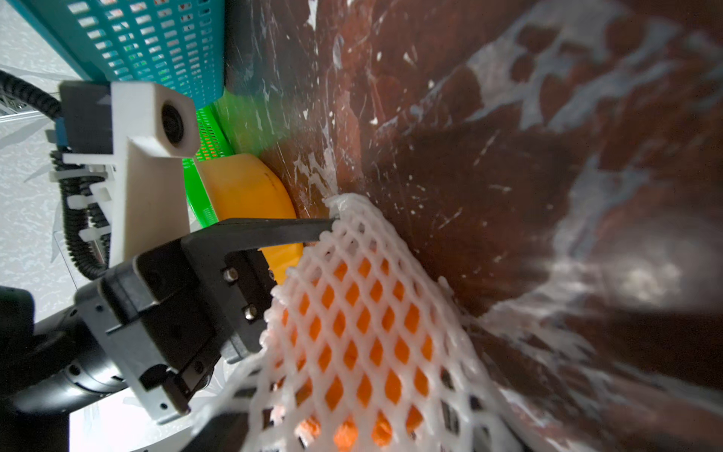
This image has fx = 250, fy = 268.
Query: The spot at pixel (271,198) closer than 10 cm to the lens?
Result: No.
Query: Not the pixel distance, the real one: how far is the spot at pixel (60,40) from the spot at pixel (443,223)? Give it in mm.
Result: Roughly 211 mm.
